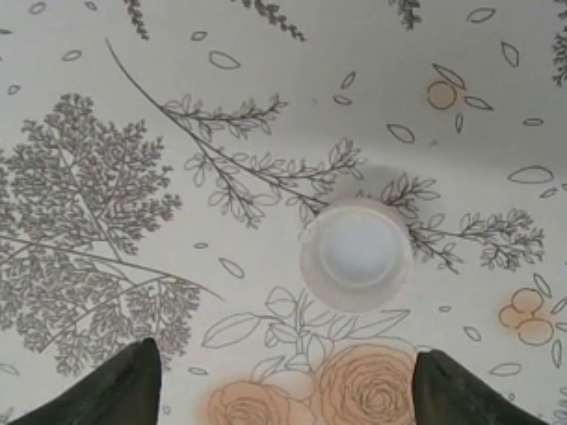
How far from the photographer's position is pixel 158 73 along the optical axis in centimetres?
20.5

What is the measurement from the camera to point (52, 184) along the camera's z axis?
220mm

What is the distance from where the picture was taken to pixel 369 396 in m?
0.219

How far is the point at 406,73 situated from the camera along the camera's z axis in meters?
0.192

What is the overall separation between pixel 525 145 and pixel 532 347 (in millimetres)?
58

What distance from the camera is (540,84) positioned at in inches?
7.36

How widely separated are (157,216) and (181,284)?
0.022m

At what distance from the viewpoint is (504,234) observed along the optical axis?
0.199 metres

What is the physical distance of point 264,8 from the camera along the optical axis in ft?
0.640

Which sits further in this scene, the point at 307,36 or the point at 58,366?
the point at 58,366

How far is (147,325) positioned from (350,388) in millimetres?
66

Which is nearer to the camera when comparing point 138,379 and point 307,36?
point 138,379

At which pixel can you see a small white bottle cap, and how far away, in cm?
(356, 255), 20.0 cm

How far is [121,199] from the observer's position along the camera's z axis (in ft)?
0.713

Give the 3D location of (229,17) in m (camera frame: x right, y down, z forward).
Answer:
(-0.014, -0.051, 0.197)

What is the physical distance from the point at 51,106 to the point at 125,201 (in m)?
0.034

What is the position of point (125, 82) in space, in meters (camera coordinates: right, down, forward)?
(-0.044, -0.036, 0.208)

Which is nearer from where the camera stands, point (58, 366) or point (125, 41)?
point (125, 41)
